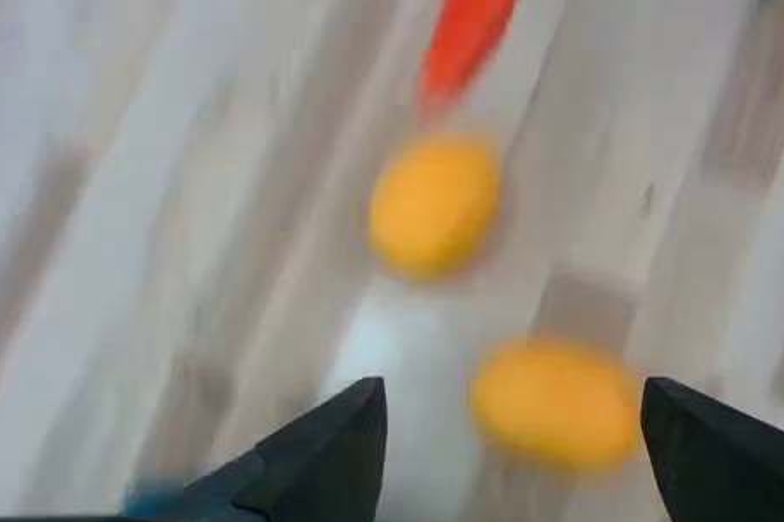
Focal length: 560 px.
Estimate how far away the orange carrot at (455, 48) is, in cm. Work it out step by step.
Actual size ≈ 3.1 cm
Edge pixels: (432, 40), (485, 59)
Apparent size = √((485 − 432)² + (59 − 40)²) = 56 px
Distance from the camera = focal length × actual size ÷ apparent size = 560 × 3.1 ÷ 56 = 31.0 cm
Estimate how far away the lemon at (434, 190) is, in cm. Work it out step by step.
Actual size ≈ 6.6 cm
Edge pixels: (428, 278), (439, 134)
Apparent size = √((439 − 428)² + (278 − 134)²) = 144 px
Distance from the camera = focal length × actual size ÷ apparent size = 560 × 6.6 ÷ 144 = 25.7 cm
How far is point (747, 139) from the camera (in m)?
0.286
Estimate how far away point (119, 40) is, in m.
0.322
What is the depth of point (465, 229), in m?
0.254
